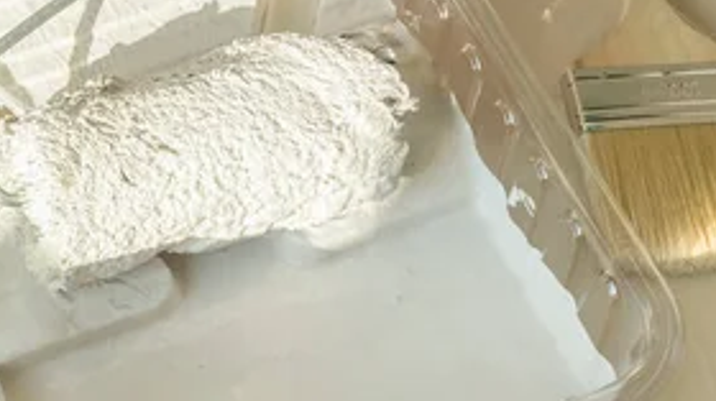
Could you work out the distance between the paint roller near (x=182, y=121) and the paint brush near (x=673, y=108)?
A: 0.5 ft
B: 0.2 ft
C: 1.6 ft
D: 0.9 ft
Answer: D: 0.9 ft
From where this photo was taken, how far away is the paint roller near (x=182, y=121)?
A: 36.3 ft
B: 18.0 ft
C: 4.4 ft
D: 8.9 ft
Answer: C: 4.4 ft
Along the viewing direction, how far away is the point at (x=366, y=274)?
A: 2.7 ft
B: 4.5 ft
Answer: B: 4.5 ft
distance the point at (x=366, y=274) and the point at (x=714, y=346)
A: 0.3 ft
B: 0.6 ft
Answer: B: 0.6 ft
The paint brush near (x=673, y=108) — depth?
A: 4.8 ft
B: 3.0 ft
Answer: A: 4.8 ft
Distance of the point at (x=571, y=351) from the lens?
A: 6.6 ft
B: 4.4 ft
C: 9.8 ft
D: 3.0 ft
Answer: B: 4.4 ft
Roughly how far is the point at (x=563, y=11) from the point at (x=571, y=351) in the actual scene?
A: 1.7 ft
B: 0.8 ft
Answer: B: 0.8 ft
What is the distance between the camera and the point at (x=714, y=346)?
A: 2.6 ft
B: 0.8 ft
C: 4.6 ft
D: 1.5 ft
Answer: C: 4.6 ft
